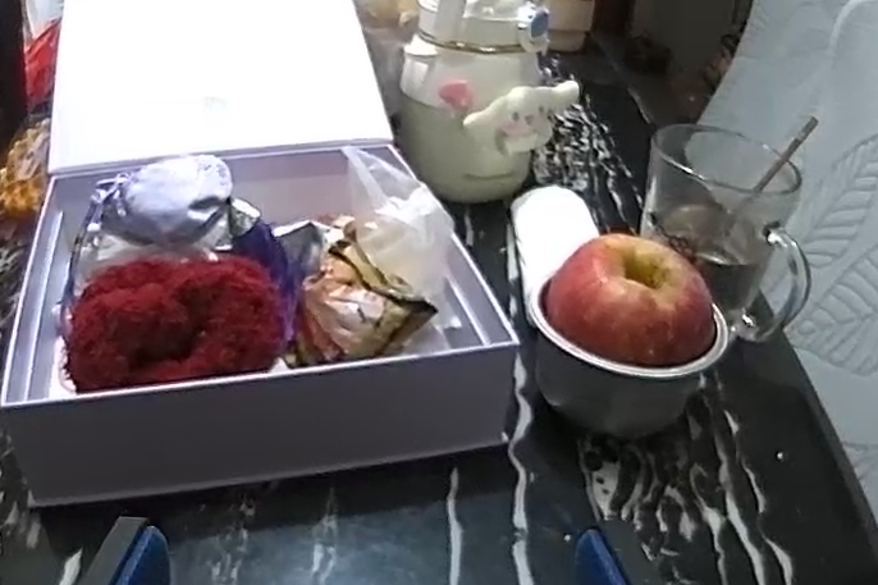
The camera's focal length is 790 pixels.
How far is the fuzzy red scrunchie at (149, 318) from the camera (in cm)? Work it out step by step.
Physical size ~ 9.6 cm
Opposite edges: (67, 330), (279, 306)
Apparent size = sqrt((279 - 67)**2 + (330 - 306)**2) = 213 px
Depth = focal length * physical size / apparent size = 790 * 9.6 / 213 = 35.6 cm
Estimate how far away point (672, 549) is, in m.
0.314
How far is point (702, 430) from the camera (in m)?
0.376
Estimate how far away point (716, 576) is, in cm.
30.1
